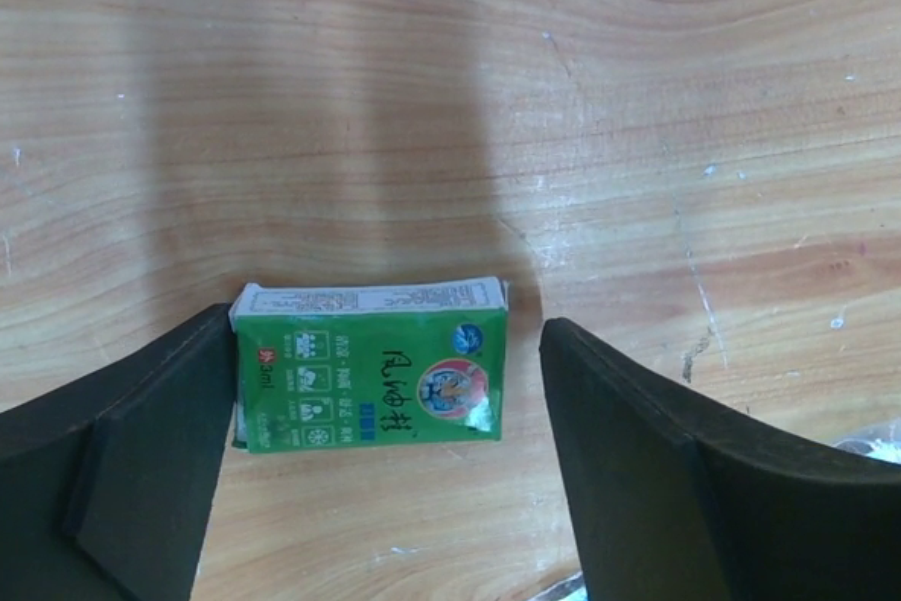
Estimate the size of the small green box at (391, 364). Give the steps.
Actual span ≈ 5.5 cm
Opposite edges: (239, 369), (502, 362)
Span in pixels = sqrt((502 - 239)^2 + (369 - 362)^2) = 263 px
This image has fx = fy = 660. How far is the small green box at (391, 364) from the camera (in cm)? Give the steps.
Depth = focal length * actual span / span in pixels = 660 * 5.5 / 263 = 13.8 cm
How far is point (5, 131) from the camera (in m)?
0.134
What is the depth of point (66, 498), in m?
0.074
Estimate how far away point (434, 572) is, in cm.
18.1
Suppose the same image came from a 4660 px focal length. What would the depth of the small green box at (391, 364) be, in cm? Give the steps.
Depth = focal length * actual span / span in pixels = 4660 * 5.5 / 263 = 97.5 cm
